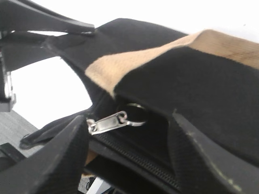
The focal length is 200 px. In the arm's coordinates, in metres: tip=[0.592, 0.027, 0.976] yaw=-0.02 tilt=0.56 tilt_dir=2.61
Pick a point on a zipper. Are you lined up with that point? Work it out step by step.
Zipper: pixel (138, 156)
Going straight down, the gripper lands at: (141, 121)
Error right in the image ≈ 0.002 m
Error up in the image ≈ -0.020 m
Image right, in the arm's axes = (cos(yaw), sin(yaw)) = (cos(-0.02), sin(-0.02)) = (1.000, -0.020)
Image up, in the arm's axes = (-sin(yaw), cos(yaw)) = (0.020, 1.000)
Move = error right × image right + error up × image up = 0.002 × (1.000, -0.020) + (-0.020) × (0.020, 1.000) = (0.002, -0.020) m
Target = tip + move = (0.592, 0.027) + (0.002, -0.020) = (0.594, 0.007) m
Distance to move = √(0.002² + (-0.020)²) = 0.02010 m
Lined up (within 0.02 m)? 0.02010 ≥ 0.02, so no
